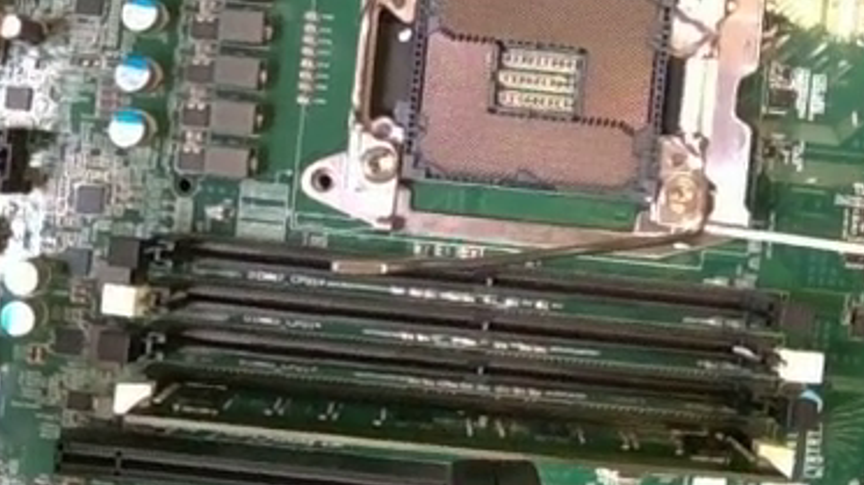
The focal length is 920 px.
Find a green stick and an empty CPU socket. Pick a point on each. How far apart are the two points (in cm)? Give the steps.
Green stick: pixel (451, 421), depth: about 20.2 cm
Empty CPU socket: pixel (530, 75), depth: about 21.5 cm
Offset in the image plane: about 8.0 cm
Depth offset = 21.5 - 20.2 = 1.3 cm
Straight-line distance = sqrt(offset in the image plane^2 + depth offset^2) = sqrt(8.0^2 + 1.3^2) = 8.1 cm
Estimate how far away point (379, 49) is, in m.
0.215
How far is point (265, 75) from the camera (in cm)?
21.4
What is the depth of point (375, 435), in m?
0.186
